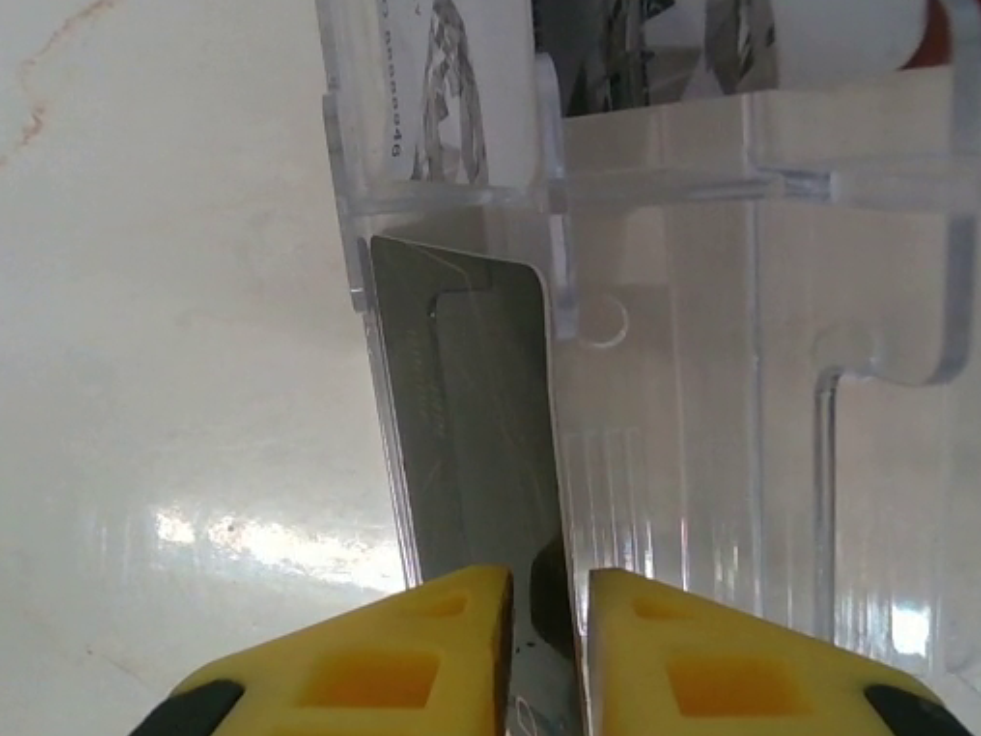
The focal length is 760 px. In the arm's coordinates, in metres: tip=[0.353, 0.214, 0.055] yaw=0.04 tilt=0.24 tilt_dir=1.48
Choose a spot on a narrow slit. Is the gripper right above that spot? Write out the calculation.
Narrow slit: pixel (549, 621)
Where the gripper would land: (551, 601)
Gap right in the image ≈ 0.000 m
Gap up in the image ≈ -0.001 m
Image right, in the arm's axes = (cos(yaw), sin(yaw)) = (cos(0.04), sin(0.04)) = (0.999, 0.040)
Image up, in the arm's axes = (-sin(yaw), cos(yaw)) = (-0.040, 0.999)
Move = gap right × image right + gap up × image up = 0.000 × (0.999, 0.040) + (-0.001) × (-0.040, 0.999) = (0.000, -0.001) m
New position = tip + move = (0.353, 0.214) + (0.000, -0.001) = (0.353, 0.213) m
Length of the move = √(0.000² + (-0.001)²) = 0.001 m
Lined up (within 0.02 m)? 0.001 < 0.02, so yes
